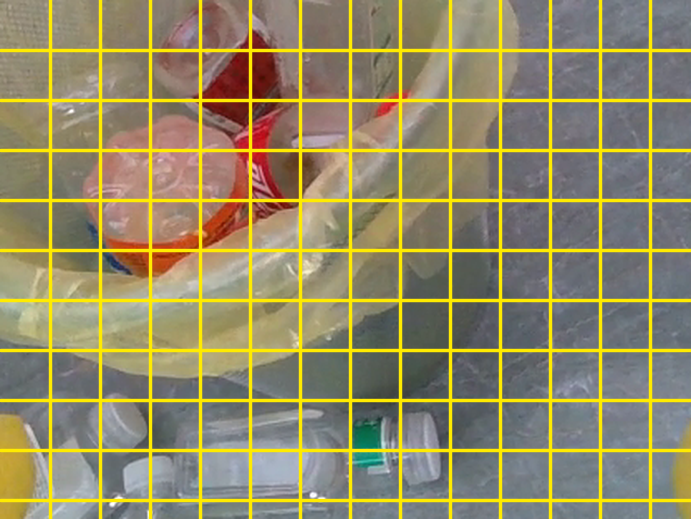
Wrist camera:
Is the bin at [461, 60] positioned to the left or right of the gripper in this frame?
right
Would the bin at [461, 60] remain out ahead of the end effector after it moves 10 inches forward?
no
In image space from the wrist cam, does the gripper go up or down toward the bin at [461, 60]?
up
